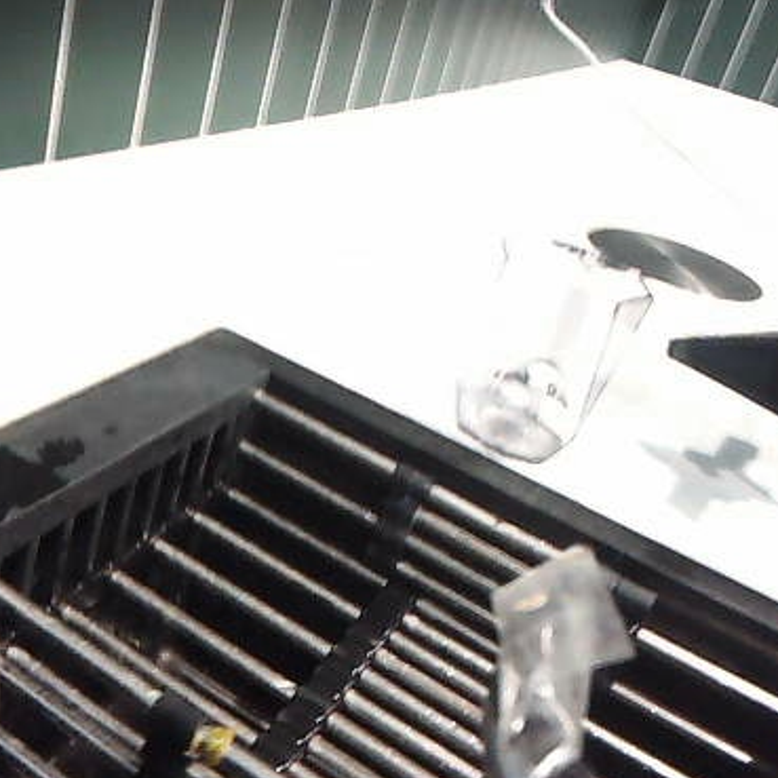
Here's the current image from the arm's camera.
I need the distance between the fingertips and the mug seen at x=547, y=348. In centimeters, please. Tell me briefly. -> Around 40.1 cm to the mug seen at x=547, y=348.
